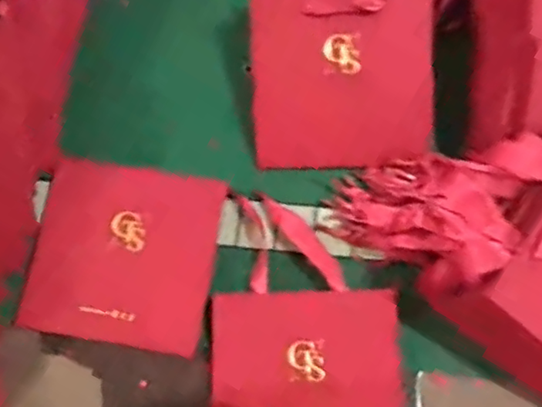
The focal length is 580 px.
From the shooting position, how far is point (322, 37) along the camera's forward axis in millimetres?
471

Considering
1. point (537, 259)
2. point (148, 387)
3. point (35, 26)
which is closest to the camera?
point (537, 259)

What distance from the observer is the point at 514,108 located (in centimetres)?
43.3

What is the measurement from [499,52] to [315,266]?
21.8 cm

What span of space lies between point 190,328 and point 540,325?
249 mm

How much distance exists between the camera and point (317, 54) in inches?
18.60

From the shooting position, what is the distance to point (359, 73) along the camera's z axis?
1.558 feet

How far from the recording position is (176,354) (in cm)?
44.4

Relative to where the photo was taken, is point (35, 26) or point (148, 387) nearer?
point (148, 387)

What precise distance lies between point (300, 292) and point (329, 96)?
160mm

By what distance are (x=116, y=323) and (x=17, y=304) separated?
0.082m

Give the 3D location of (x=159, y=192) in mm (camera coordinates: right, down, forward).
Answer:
(-89, -7, 468)

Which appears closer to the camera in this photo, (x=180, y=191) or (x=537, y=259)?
(x=537, y=259)

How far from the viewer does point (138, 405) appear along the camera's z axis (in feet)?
1.442

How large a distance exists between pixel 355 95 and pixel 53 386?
1.089ft

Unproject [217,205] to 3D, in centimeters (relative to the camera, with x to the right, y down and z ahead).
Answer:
(-4.2, 0.4, 46.8)

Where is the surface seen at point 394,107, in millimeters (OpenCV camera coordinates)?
(100, -75, 476)

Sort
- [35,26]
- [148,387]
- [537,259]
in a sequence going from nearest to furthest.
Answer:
[537,259]
[148,387]
[35,26]

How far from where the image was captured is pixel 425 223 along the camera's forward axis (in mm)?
411

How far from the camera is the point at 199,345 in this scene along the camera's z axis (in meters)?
0.442

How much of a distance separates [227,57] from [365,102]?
0.143 meters

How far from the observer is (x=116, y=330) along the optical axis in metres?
0.445

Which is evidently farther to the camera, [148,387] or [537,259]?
[148,387]
